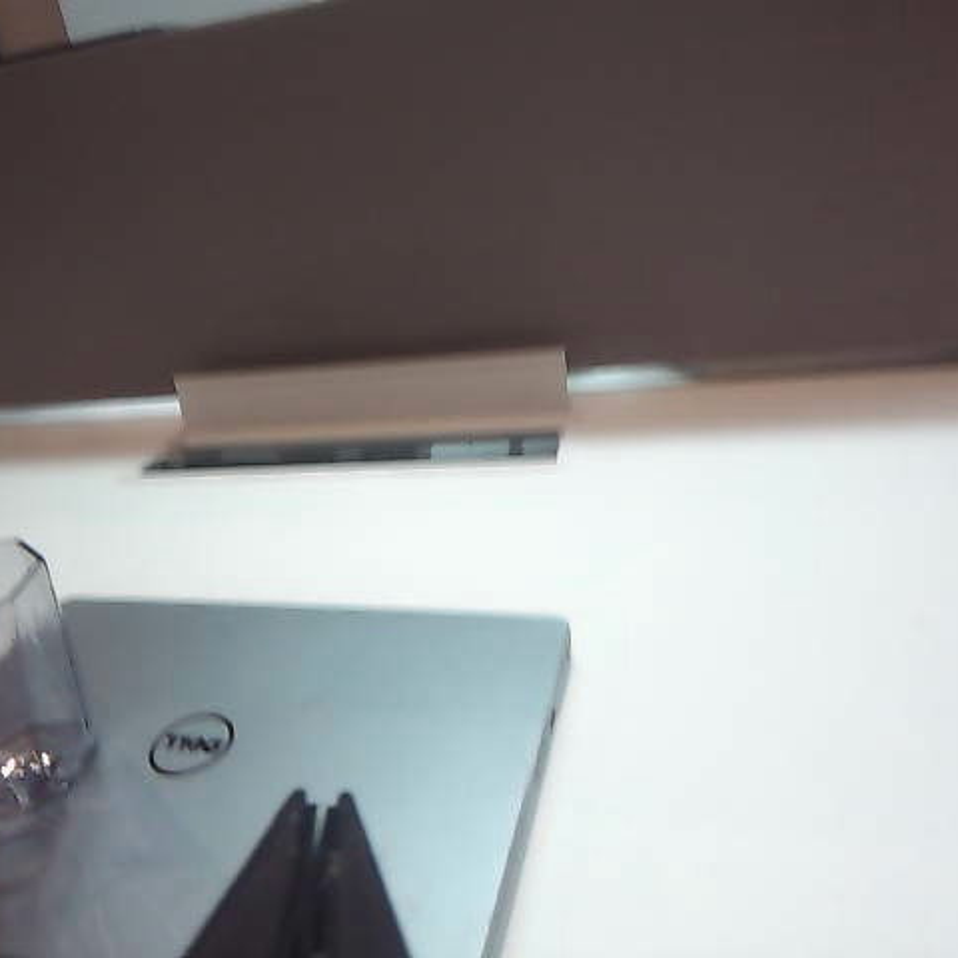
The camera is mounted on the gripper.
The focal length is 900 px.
Operator: What's the straight-line gap from fingertip to the laptop @ (358, 739)? Spell it out.
Robot: Thirty-three centimetres.
